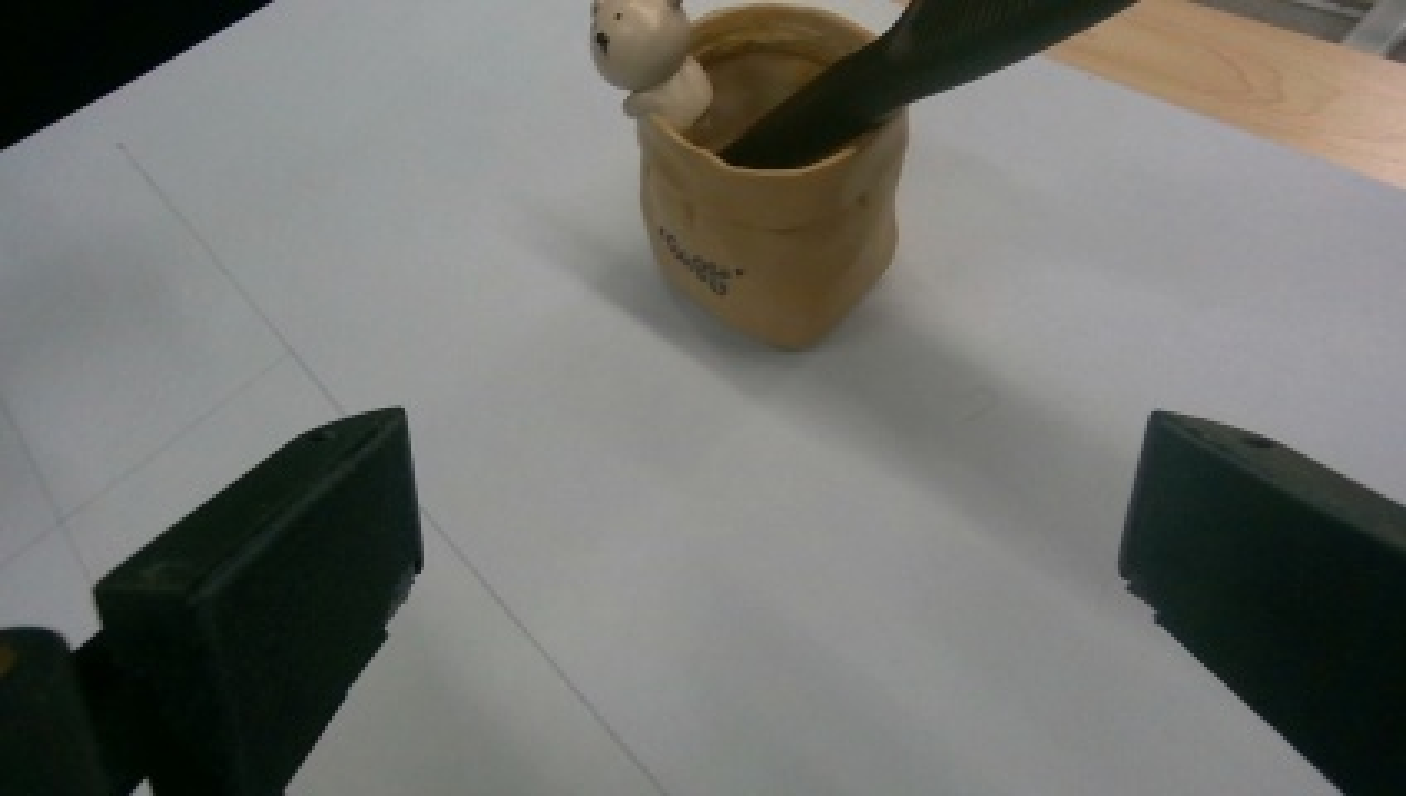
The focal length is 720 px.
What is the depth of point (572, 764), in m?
0.18
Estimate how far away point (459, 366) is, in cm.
25.9
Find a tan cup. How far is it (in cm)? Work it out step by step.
Pixel: (774, 240)
Edge pixels: (644, 162), (892, 187)
Size in pixels = sqrt((892 - 644)^2 + (187 - 162)^2) = 249 px
Real size ≈ 7.0 cm
Depth = focal length * real size / size in pixels = 720 * 7.0 / 249 = 20.2 cm
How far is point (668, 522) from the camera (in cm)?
21.7
